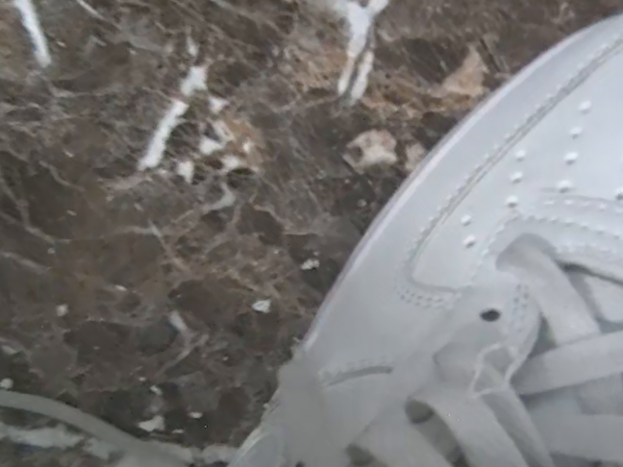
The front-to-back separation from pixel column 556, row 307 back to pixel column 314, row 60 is 100 mm.
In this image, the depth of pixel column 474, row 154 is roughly 164 mm.
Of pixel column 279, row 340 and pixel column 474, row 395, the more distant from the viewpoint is pixel column 279, row 340.
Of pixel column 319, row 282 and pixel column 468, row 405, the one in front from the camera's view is pixel column 468, row 405.
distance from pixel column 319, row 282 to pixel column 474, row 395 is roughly 100 mm
